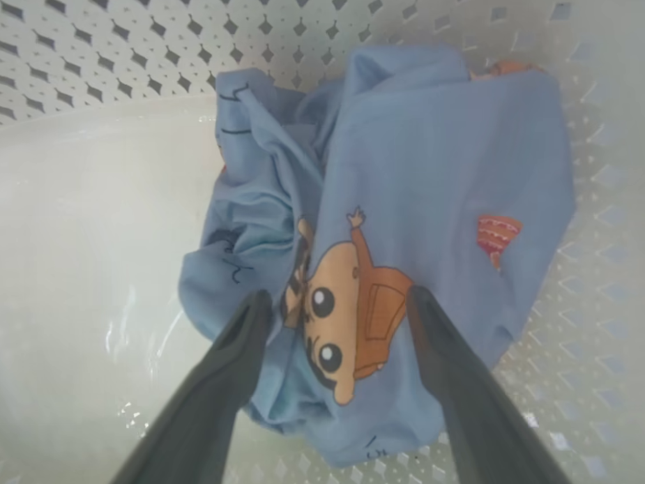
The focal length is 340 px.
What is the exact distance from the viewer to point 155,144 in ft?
0.593

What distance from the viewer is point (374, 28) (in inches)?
4.91

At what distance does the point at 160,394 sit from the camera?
0.201 metres

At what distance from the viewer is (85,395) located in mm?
199

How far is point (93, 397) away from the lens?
7.83 inches

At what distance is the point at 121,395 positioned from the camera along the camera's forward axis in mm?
200

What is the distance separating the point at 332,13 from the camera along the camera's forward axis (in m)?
0.119

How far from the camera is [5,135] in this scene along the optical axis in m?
0.173

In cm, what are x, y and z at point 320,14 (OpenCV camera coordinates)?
(-0.1, -8.2, 12.1)

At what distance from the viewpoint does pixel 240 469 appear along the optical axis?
0.173 meters
